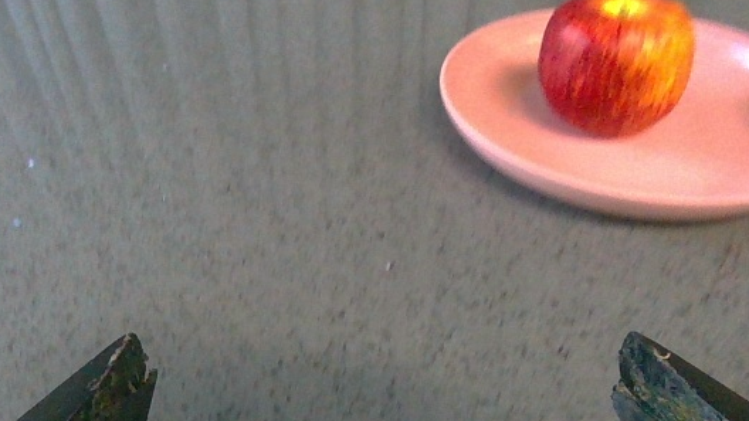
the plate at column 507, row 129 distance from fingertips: 24.1 cm
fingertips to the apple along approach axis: 18.7 cm
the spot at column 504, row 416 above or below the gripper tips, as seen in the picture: below
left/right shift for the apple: right by 12.9 cm
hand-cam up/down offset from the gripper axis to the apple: up by 0.4 cm
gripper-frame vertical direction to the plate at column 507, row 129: down
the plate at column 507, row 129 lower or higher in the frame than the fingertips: higher
